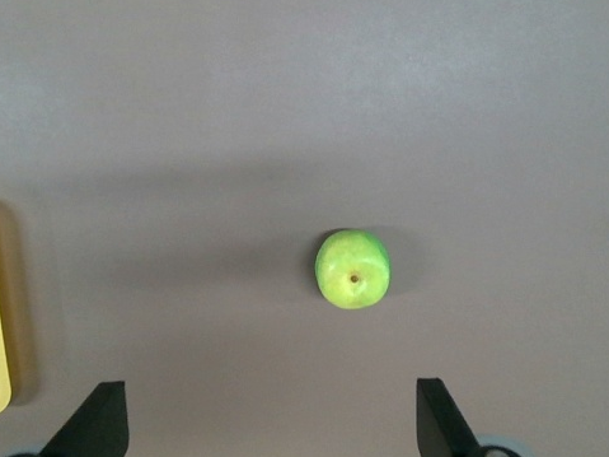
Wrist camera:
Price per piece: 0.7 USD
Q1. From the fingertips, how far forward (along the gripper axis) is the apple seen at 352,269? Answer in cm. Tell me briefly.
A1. Estimated 32.7 cm.

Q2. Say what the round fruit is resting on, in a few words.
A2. a plain grey surface

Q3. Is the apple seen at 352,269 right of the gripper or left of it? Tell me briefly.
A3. Right!

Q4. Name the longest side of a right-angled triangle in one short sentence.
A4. The longest side of a right-angled triangle is the hypotenuse.

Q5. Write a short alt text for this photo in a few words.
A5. Green apple between two dark gripper fingers

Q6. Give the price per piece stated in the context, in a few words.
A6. 0.7 USD

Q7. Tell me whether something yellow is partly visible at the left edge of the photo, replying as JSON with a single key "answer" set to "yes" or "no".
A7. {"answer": "yes"}

